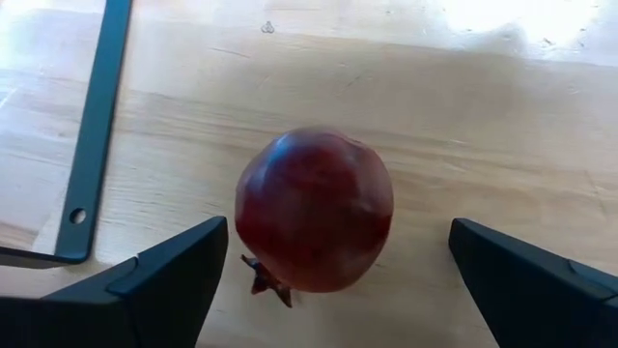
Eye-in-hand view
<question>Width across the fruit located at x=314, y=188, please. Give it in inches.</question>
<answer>About 1.7 in</answer>
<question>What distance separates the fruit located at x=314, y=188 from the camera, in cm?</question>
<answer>About 7.9 cm</answer>
